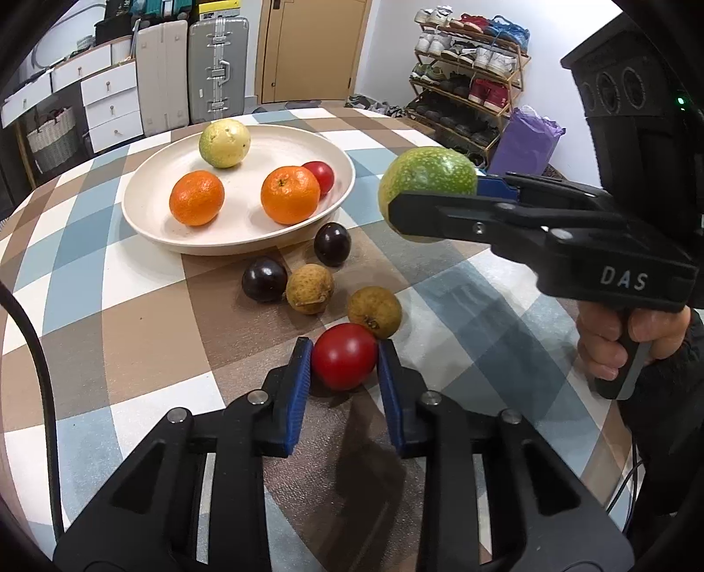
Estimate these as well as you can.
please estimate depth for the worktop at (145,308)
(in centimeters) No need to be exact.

15cm

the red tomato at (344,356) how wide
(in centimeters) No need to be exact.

3cm

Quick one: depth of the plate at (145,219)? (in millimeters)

189mm

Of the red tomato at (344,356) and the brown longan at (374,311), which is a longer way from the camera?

The brown longan

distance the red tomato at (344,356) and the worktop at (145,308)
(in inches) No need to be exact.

6in

